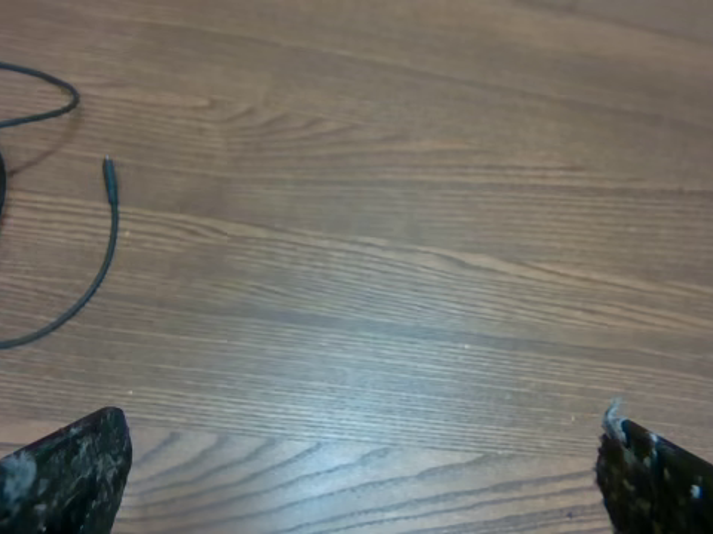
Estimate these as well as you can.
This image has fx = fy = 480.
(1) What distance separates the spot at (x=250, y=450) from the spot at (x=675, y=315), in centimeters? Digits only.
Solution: 38.2
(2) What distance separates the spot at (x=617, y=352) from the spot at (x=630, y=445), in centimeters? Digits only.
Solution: 36.0
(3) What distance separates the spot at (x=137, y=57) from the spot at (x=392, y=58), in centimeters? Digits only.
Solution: 24.6
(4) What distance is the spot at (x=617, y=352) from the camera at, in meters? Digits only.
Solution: 0.398
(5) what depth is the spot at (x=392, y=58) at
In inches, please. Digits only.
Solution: 19.8
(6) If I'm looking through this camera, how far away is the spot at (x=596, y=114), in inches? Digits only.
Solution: 20.6
